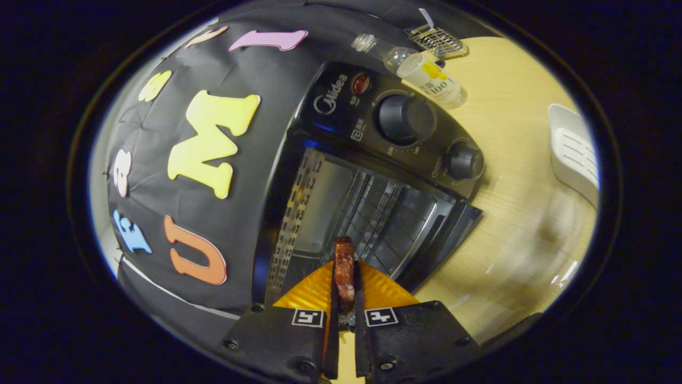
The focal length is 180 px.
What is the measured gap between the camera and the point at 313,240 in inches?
16.11

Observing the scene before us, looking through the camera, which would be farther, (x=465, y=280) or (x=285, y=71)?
(x=285, y=71)

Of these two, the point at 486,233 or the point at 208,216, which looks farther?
the point at 208,216

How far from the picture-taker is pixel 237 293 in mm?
510

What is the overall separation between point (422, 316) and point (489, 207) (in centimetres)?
15.8

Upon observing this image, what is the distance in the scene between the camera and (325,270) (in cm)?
11.5

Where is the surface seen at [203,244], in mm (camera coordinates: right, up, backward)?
(-494, -195, -435)

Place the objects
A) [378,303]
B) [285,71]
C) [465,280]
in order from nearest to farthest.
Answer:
[378,303]
[465,280]
[285,71]

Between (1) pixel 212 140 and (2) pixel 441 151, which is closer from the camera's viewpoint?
(2) pixel 441 151

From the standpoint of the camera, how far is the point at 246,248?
18.87 inches

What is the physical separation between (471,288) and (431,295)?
0.214ft

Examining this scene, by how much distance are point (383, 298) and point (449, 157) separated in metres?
0.125

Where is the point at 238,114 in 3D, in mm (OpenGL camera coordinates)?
(-303, 270, -378)

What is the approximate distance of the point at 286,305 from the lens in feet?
0.226

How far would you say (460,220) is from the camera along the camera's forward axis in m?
0.156

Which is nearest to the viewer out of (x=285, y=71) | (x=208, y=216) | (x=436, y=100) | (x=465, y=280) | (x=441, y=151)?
(x=441, y=151)

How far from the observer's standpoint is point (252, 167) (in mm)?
430

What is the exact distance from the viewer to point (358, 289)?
9.1cm

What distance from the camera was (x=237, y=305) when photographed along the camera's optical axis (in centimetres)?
52.6

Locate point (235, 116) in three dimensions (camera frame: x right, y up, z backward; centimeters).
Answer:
(-31.3, 26.7, -37.7)

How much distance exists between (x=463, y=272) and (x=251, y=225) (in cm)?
53.2

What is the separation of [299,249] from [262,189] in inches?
8.59

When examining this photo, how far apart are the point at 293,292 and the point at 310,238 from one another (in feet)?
1.087
